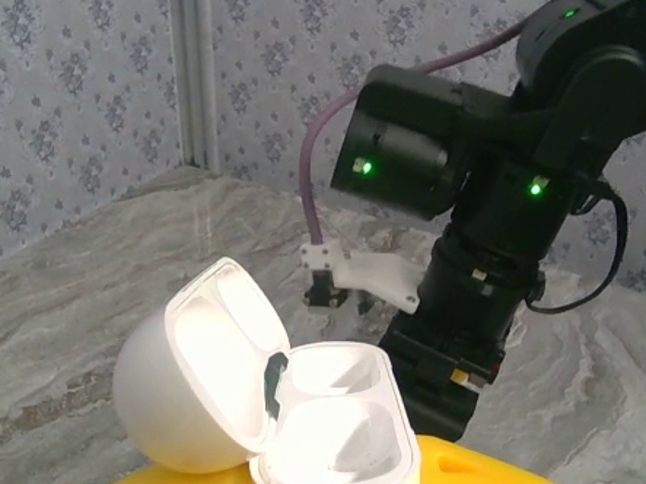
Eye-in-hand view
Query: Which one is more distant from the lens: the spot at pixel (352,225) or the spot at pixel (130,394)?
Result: the spot at pixel (352,225)
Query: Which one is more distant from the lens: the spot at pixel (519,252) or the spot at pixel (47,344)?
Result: the spot at pixel (47,344)
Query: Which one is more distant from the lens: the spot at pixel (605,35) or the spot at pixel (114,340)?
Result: the spot at pixel (114,340)
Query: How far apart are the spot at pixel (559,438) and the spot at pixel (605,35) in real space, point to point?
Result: ~34 cm
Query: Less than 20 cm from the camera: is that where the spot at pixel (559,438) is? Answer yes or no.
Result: no
